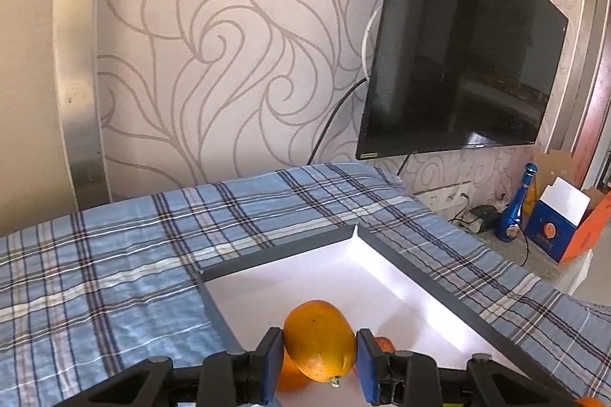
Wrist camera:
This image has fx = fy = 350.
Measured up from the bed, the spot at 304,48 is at 7.4 in.
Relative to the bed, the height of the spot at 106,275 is 0.0 in.
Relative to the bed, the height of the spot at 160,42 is 8.0 in.
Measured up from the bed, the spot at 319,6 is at 10.6 in.
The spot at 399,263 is 1.1 in above the bed.
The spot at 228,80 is 5.2 in above the bed.
